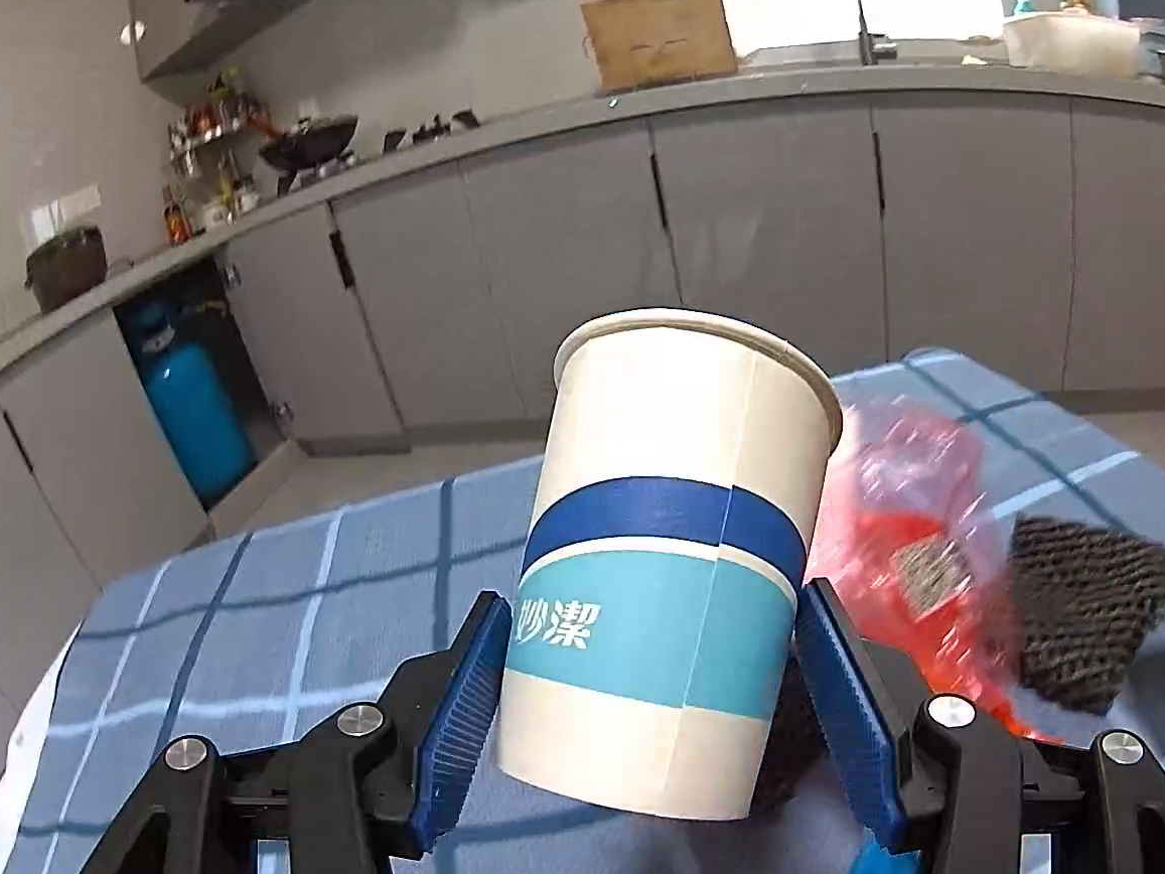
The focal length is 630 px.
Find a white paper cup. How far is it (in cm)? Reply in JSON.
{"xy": [676, 577], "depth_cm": 9.5}
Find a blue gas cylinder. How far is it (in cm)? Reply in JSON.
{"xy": [192, 406], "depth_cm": 144.2}
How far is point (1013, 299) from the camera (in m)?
1.111
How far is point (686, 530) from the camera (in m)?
0.098
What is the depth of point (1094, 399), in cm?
117.1
